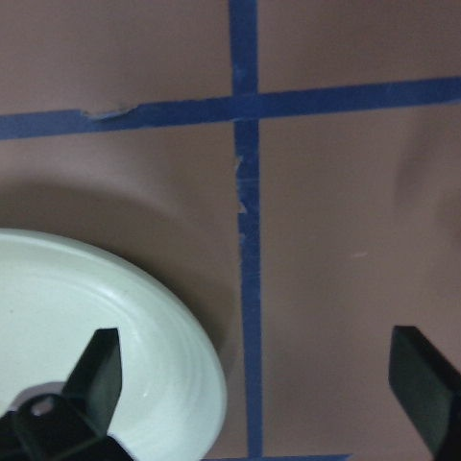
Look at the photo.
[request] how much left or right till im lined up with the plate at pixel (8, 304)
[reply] left by 11.4 centimetres
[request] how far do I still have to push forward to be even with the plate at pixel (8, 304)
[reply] 5.1 centimetres
